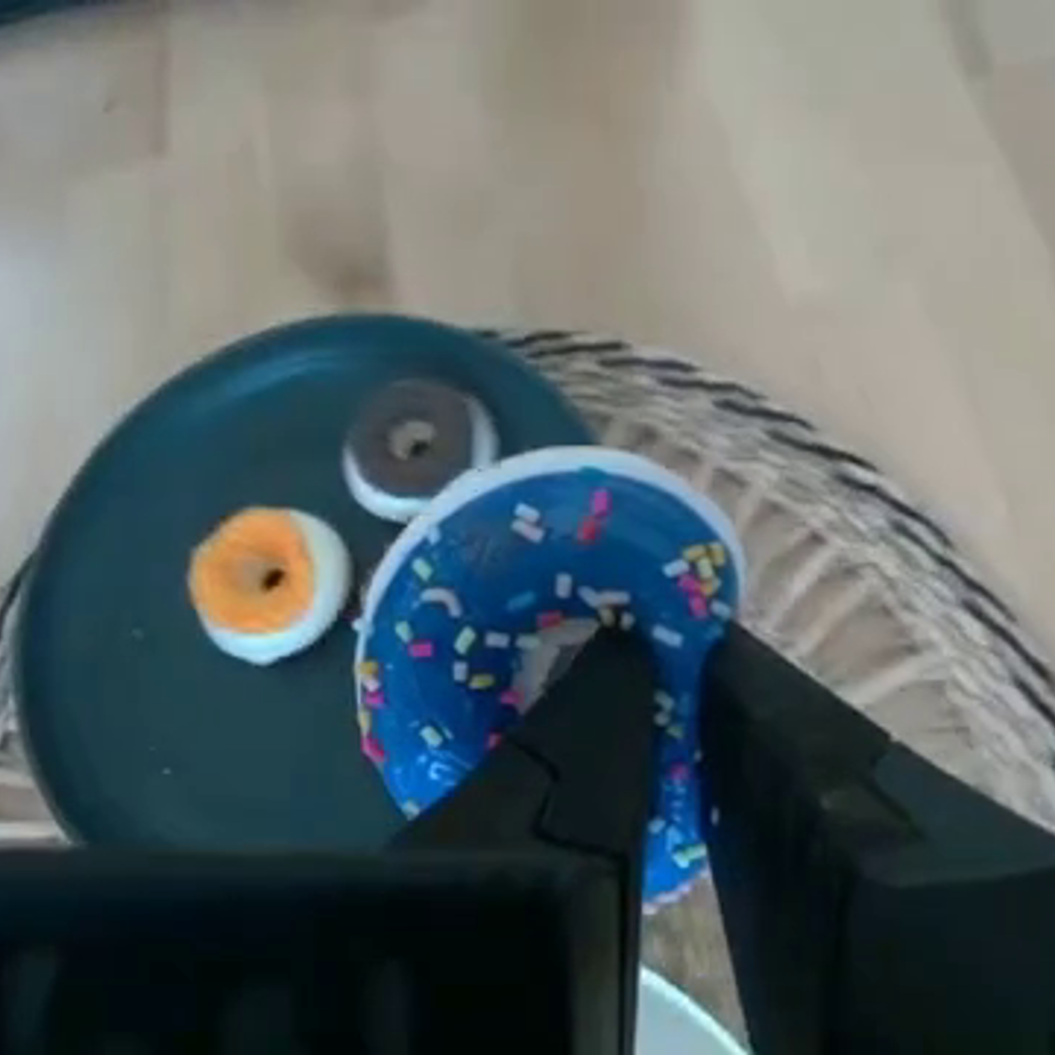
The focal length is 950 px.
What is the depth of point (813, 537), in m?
0.30
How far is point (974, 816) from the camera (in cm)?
6.4
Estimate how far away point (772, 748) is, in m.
0.08
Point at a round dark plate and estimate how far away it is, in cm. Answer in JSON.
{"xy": [191, 745], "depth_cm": 29.8}
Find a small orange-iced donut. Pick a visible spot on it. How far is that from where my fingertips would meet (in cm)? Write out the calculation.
Where the fingertips would meet: pixel (662, 684), depth ≈ 10.9 cm
Small orange-iced donut: pixel (268, 569), depth ≈ 29.5 cm
Ahead = object depth - fingertip depth = 29.5 - 10.9 = 18.6 cm
Right of the fingertips ≈ -10.4 cm
Down from the fingertips ≈ -0.4 cm
Distance = √(ahead² + right² + down²) = √(18.6² + (-10.4)² + (-0.4)²) = 21.3 cm
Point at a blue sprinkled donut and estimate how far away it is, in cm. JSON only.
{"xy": [567, 537], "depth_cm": 10.1}
